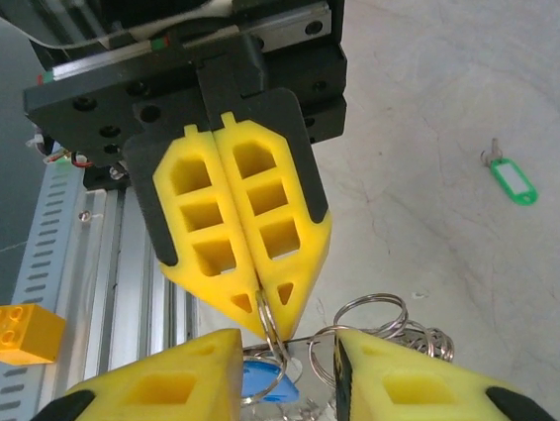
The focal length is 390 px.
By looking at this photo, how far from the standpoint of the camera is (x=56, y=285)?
1.058 feet

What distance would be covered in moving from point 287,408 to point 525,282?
0.623 ft

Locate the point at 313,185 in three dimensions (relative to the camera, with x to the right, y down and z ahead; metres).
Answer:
(0.009, -0.007, 0.109)

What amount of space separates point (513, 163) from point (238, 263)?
314mm

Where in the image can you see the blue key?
[265,381]

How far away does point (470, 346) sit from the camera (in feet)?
0.85

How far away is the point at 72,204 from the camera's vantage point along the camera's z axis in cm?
36.8

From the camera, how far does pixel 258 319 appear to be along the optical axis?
0.11 metres

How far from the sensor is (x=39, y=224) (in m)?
0.36

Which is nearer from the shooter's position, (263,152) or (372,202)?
(263,152)

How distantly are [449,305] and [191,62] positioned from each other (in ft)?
0.81

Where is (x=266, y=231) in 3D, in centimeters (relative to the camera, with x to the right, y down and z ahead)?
(-0.4, 0.6, 10.9)

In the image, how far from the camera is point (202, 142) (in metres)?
0.11

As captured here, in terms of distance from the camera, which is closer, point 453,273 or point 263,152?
point 263,152

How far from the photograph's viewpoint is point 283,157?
109 millimetres

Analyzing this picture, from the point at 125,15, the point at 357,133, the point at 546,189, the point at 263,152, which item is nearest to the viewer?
the point at 125,15

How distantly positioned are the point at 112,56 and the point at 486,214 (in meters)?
0.30

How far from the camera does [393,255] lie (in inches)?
11.91
